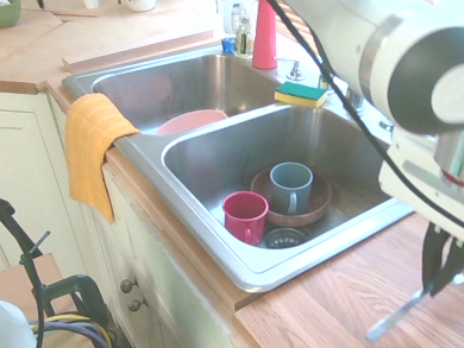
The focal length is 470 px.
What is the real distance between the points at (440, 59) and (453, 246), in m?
0.239
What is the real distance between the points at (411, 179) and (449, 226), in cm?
6.2
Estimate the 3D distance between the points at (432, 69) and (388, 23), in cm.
5.9
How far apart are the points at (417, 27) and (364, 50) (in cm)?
4.8
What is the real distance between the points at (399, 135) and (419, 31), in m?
0.187
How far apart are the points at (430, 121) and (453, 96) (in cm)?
2.4
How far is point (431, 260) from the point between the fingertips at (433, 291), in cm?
4.9
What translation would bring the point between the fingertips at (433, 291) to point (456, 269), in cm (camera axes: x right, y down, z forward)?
1.0, -3.4, -4.0
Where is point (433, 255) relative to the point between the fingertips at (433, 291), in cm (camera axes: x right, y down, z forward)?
-1.1, -4.6, -3.0
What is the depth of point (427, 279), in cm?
53.4
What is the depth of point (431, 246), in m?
0.516
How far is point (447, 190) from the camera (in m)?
0.472
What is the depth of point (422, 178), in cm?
49.3
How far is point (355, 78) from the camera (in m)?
0.395
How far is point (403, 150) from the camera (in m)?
0.502
